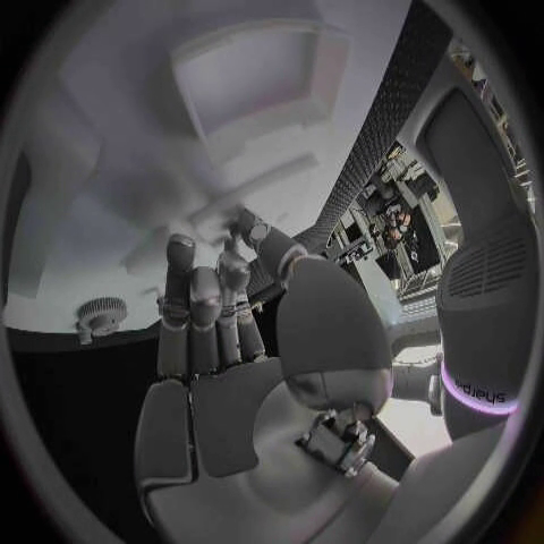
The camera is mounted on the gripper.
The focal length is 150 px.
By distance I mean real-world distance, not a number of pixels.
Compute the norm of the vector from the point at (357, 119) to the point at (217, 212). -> Approx. 5.3 in
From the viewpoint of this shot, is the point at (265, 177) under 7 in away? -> Yes
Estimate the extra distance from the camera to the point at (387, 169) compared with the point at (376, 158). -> Approx. 67.4 in
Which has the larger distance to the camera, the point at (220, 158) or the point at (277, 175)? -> The point at (277, 175)
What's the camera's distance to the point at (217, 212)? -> Approx. 4.3 in
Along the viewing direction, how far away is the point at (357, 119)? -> Approx. 3.6 in
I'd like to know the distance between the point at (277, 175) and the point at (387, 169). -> Approx. 117.3 in
